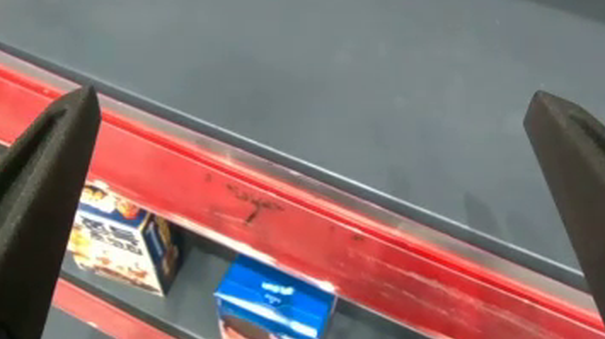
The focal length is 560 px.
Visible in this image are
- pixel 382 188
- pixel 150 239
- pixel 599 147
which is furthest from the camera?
pixel 150 239

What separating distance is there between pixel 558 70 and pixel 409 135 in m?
0.10

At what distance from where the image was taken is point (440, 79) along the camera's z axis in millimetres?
295

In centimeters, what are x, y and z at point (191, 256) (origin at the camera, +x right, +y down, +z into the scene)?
(-12.1, 9.4, 60.8)

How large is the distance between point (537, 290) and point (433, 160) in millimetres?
74

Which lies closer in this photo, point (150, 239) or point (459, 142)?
point (459, 142)

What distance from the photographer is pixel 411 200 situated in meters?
0.25

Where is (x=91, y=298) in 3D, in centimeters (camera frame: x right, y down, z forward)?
(-22.2, 13.5, 58.4)

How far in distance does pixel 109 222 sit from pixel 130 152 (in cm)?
23.3

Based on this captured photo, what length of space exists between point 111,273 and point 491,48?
438 millimetres

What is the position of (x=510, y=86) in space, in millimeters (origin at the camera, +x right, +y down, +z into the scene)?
(110, -45, 298)

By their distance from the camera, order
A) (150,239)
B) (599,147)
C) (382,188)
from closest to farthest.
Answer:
1. (599,147)
2. (382,188)
3. (150,239)

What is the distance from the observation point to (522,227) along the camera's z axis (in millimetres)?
253

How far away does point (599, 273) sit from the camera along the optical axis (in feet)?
0.34

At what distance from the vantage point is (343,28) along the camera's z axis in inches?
12.00

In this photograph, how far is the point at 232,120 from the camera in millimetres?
263

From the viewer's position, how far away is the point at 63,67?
10.59 inches

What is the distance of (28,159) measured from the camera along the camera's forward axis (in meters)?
0.10

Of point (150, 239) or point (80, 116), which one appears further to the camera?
point (150, 239)

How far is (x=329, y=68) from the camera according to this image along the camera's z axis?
0.29 metres

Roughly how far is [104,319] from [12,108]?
376mm

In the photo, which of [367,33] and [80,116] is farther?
[367,33]

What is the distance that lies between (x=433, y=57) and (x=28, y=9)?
0.726 ft
